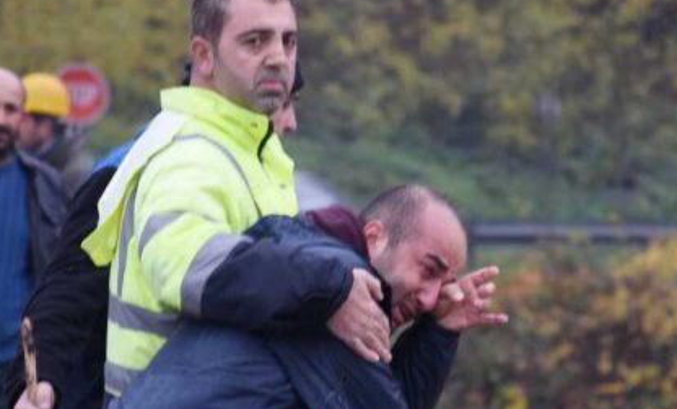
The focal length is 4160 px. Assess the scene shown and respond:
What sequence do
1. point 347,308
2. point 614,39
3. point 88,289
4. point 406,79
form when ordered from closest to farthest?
point 347,308, point 88,289, point 614,39, point 406,79

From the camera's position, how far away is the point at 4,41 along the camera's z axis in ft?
163

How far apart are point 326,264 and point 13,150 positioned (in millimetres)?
8222

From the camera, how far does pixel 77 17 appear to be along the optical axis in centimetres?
4796

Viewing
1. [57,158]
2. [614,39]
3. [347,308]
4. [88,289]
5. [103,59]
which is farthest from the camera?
[103,59]

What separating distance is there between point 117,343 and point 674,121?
5100 centimetres

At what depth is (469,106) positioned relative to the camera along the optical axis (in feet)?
243

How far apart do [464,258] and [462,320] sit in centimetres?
14

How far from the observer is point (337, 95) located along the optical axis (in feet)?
211

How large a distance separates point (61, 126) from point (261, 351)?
13.8 m

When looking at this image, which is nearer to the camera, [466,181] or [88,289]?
[88,289]

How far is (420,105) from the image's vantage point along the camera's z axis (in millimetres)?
71934

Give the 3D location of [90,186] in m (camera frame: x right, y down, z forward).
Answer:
(-0.53, -0.04, 8.87)

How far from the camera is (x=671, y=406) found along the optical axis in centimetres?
3553

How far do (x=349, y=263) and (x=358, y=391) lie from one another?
23 centimetres

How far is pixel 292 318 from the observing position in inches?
267

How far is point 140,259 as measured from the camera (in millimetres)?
7254

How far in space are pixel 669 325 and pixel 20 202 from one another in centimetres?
2249

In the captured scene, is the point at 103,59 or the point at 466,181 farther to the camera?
the point at 466,181

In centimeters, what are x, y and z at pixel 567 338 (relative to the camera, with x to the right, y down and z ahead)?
(208, 121, 3780)

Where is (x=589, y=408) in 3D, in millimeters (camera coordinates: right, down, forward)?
(2192, 1774, 36203)

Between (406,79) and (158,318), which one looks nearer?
(158,318)

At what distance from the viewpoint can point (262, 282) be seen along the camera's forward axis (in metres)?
6.76
